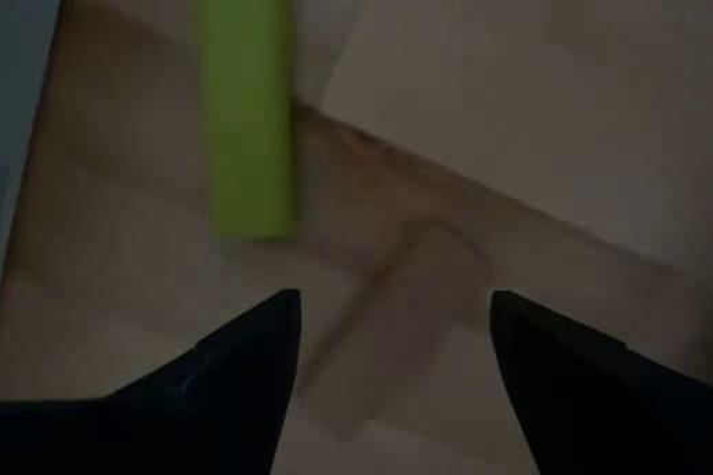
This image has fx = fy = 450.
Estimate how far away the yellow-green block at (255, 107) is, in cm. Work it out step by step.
Real size: about 2.5 cm
Edge pixels: (201, 108), (290, 107)
Size in pixels = sqrt((290 - 201)^2 + (108 - 107)^2) = 89 px
Depth = focal length * real size / size in pixels = 450 * 2.5 / 89 = 12.6 cm
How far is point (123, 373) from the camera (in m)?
0.163
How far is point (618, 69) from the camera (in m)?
0.135
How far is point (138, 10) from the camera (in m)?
0.133
